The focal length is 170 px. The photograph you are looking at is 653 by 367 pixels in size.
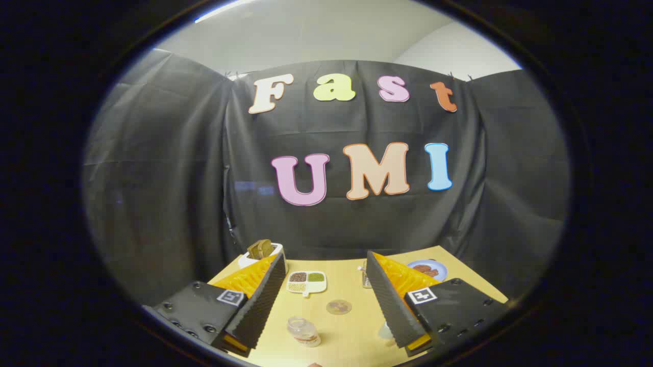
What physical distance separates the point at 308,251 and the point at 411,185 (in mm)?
706

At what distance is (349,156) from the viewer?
81.5 centimetres

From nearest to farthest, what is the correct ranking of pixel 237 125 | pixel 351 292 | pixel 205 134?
1. pixel 351 292
2. pixel 205 134
3. pixel 237 125

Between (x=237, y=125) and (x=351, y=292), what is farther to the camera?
(x=237, y=125)

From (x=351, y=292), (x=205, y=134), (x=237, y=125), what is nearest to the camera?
(x=351, y=292)

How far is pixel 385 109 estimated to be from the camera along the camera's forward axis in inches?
31.05

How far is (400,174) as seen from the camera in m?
0.82

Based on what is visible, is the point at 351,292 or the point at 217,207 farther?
the point at 217,207

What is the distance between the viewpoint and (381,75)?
2.504 ft

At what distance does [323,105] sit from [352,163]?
0.40 meters

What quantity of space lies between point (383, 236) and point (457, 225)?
54.5 cm

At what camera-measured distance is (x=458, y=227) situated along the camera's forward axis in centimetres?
84.6

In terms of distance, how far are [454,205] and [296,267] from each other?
3.257 ft

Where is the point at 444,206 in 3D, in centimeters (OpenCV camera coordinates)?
(68.7, 11.5, 83.8)

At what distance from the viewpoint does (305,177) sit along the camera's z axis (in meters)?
0.83

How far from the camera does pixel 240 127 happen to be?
2.645 feet

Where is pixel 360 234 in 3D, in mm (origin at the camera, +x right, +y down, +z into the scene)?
(166, 275, 867)

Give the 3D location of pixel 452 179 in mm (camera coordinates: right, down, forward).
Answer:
(748, -76, 827)

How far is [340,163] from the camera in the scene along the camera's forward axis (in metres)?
0.82

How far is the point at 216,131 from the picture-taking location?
76.7 cm

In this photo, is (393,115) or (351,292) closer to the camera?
(351,292)

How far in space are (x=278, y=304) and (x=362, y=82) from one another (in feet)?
4.20

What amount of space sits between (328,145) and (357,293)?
2.513 ft
